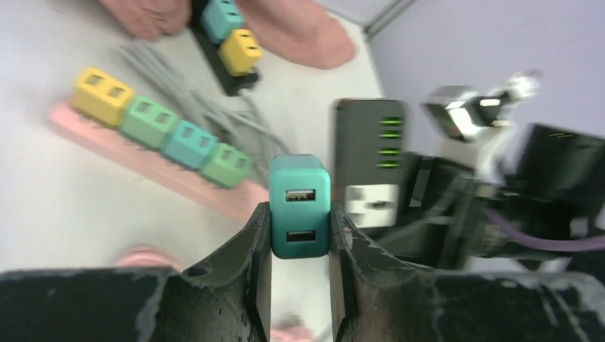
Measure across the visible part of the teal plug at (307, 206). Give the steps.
Real size ~ 2.5 cm
Edges: (270, 206), (330, 206)
Size in the image = 330 - 270 = 60 px
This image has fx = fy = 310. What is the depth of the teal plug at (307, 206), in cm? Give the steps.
Distance from the camera = focal length * real size / size in the image = 310 * 2.5 / 60 = 12.9 cm
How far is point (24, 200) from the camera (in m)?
0.259
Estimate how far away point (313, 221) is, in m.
0.128
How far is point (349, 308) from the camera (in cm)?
7.6
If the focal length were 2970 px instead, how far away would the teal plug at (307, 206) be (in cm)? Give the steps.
Distance from the camera = focal length * real size / size in the image = 2970 * 2.5 / 60 = 123.8 cm
